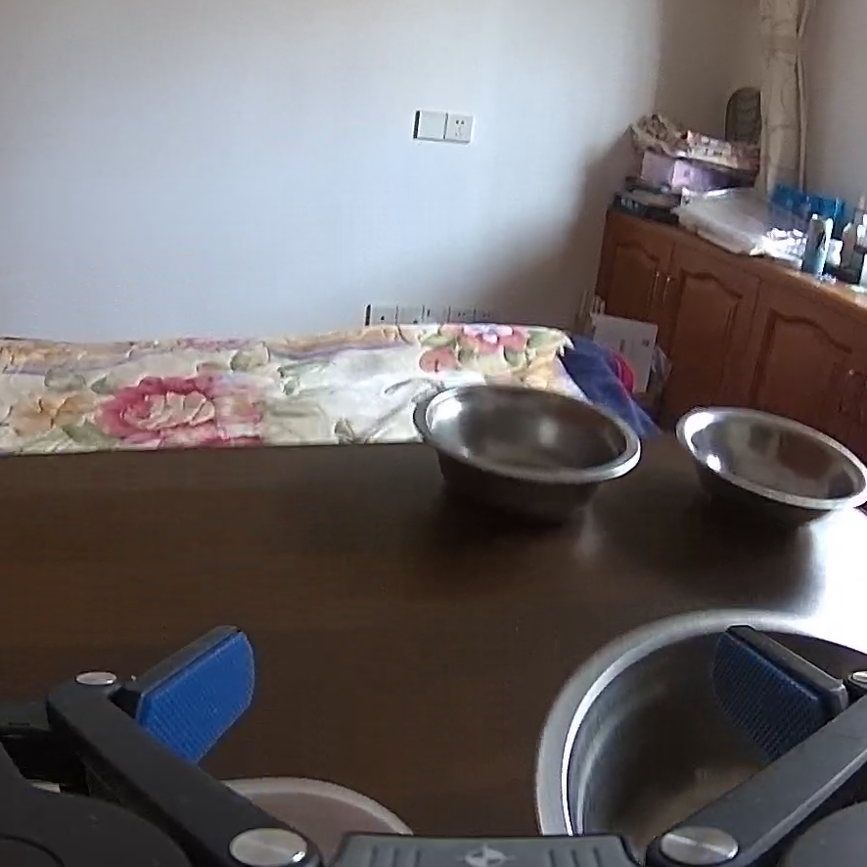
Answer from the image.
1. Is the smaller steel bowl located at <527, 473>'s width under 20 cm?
Yep
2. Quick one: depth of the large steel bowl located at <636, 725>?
Approximately 22.7 cm
